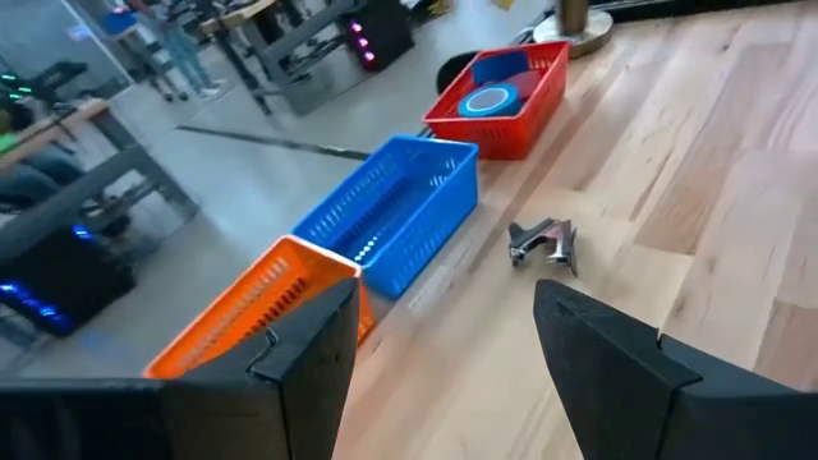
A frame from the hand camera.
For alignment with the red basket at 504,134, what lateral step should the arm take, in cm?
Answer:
7.6 to the right
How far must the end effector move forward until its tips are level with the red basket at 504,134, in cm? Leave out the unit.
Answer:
30.5
